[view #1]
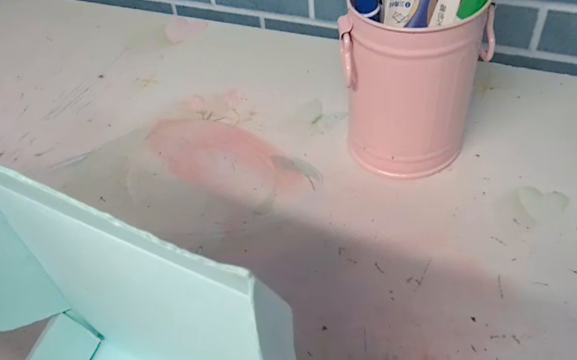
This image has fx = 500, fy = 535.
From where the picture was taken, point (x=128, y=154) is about 49 centimeters away.
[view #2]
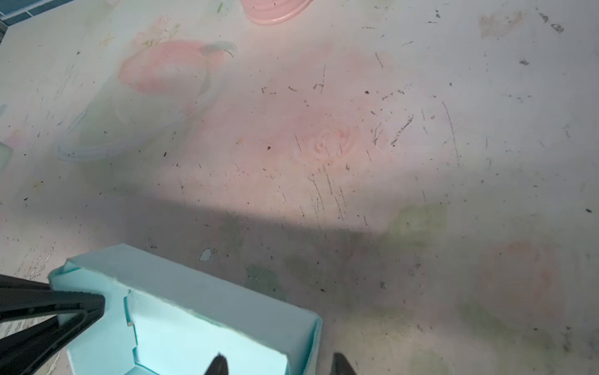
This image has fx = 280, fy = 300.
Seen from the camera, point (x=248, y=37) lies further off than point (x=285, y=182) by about 8 centimeters.
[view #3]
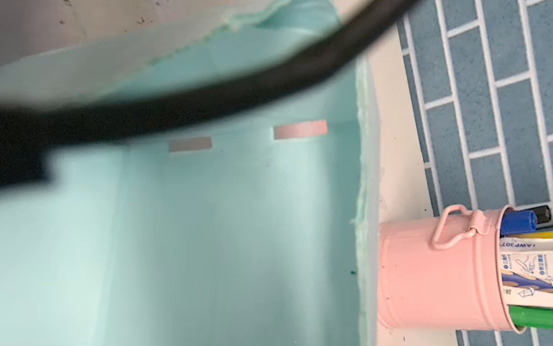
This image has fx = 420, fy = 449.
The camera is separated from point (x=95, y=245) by 17 centimeters.
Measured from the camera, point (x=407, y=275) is 32 centimeters away.
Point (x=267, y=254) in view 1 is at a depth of 38 centimeters.
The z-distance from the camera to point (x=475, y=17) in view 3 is 43 centimeters.
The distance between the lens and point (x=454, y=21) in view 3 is 45 centimeters.
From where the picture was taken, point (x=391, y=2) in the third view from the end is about 37 centimeters away.
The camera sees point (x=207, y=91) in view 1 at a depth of 54 centimeters.
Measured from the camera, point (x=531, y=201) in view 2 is 19 centimeters away.
